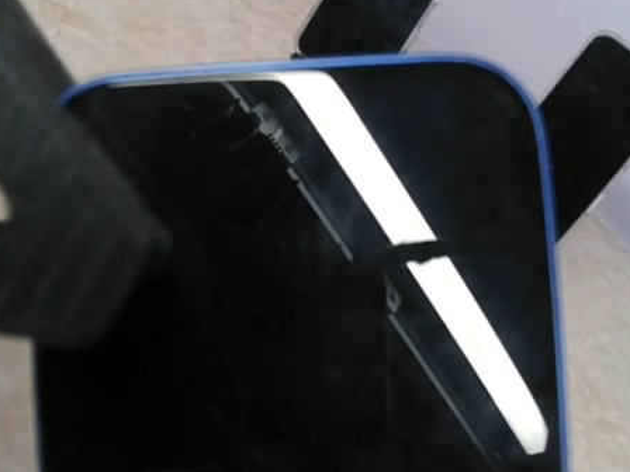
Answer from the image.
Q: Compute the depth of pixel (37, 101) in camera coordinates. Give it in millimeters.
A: I'd estimate 70 mm.
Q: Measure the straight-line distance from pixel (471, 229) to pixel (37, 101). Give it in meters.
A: Approximately 0.057 m.
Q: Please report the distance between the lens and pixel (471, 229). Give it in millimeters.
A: It's about 94 mm away.
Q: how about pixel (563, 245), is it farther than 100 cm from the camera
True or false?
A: False.
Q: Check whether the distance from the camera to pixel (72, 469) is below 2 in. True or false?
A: False.
